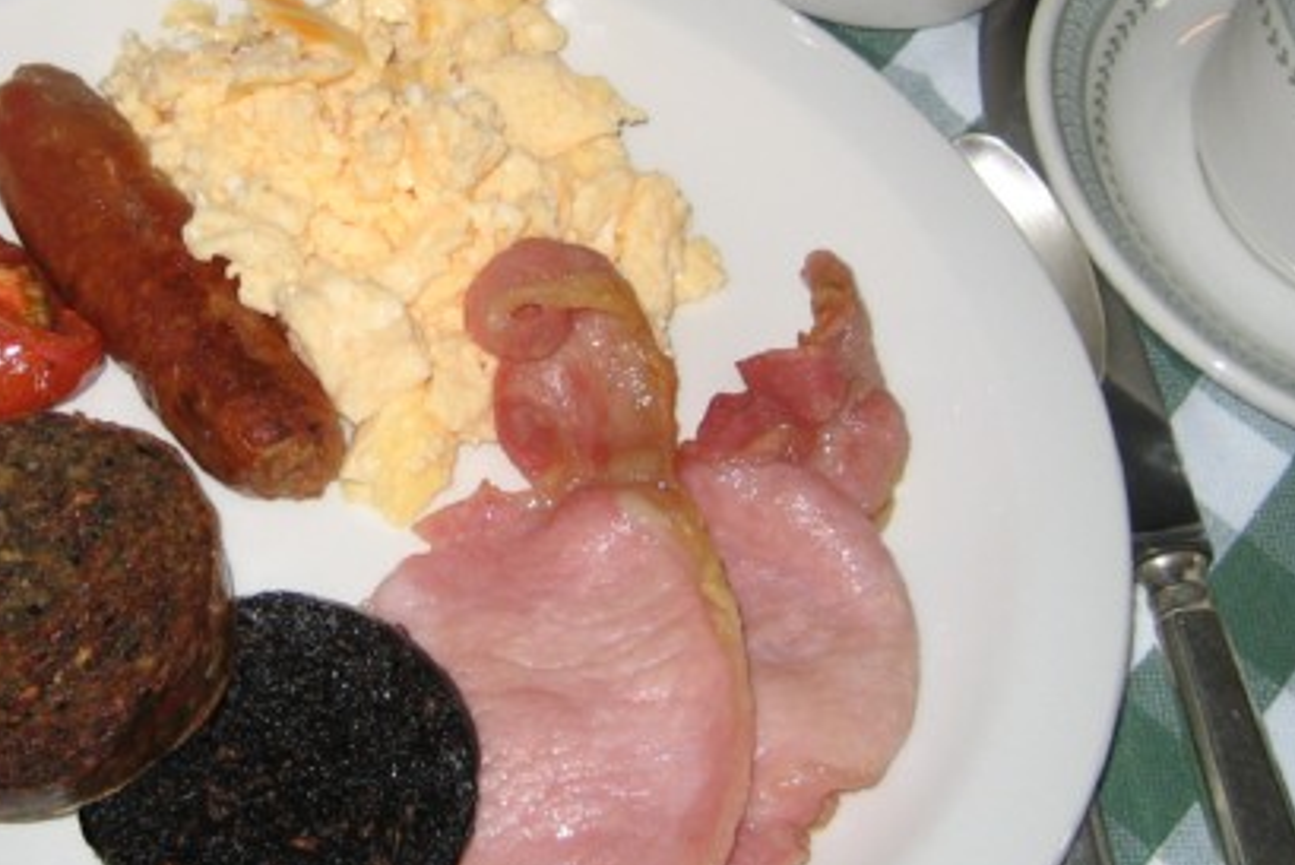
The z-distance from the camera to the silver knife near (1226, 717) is 15.4 inches.
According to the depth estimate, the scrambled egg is 16.3 inches from the camera.
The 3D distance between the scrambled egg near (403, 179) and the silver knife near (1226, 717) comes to 6.3 inches.
